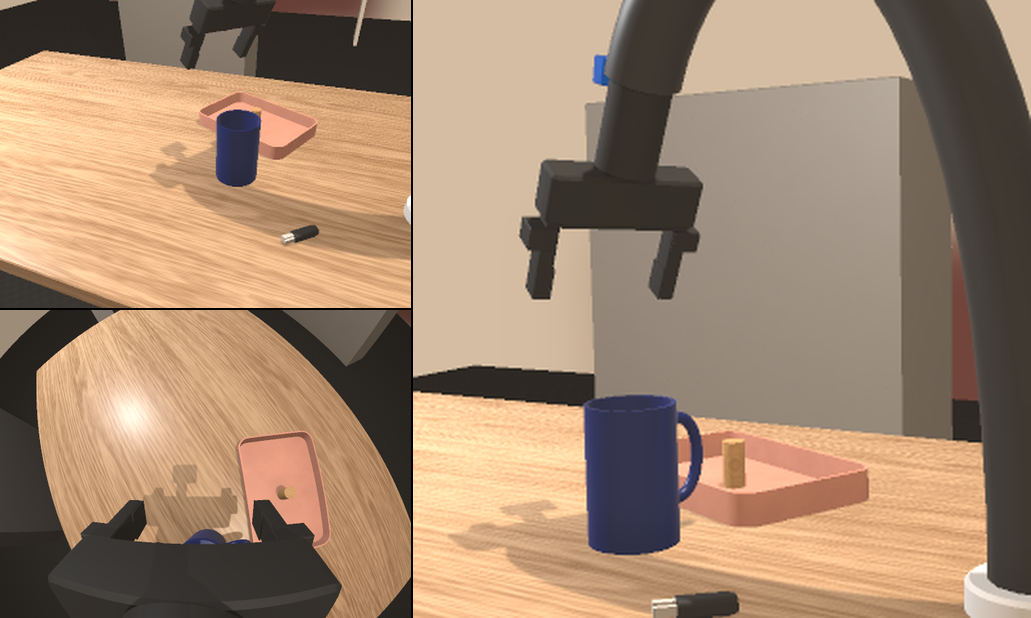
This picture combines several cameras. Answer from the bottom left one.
Checking: how far is the cylinder at (286, 493) from my camera right now? In centimeters, please. Round it.

It's 30 centimetres away.

I need the actual distance from pixel (392, 525) to the tray at (280, 470), not the on-screen one. In centimeters, please. Round it.

Around 34 centimetres.

How far from the camera would you say the tray at (280, 470) is? In centimeters, please. Round it.

35 centimetres.

Let me know the depth of pixel (193, 435). In centimeters, please. Round it.

Its depth is about 38 centimetres.

depth from camera for pixel (344, 316)
In centimeters, please. Round it.

Depth: 89 centimetres.

In the actual world, the cylinder at (286, 493) is how far from pixel (344, 316)? In centimeters, please. Round it.

That's roughly 158 centimetres.

From where this photo was taken, how far away is pixel (392, 525)? In centimeters, please. Round it.

About 30 centimetres from the camera.

